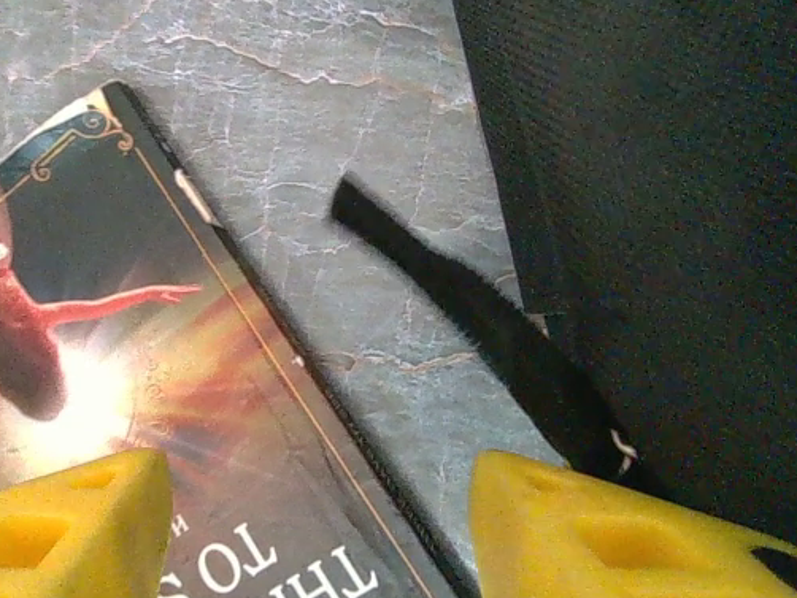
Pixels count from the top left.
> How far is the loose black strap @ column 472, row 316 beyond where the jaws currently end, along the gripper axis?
3 inches
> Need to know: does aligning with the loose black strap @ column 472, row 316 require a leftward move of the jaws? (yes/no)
no
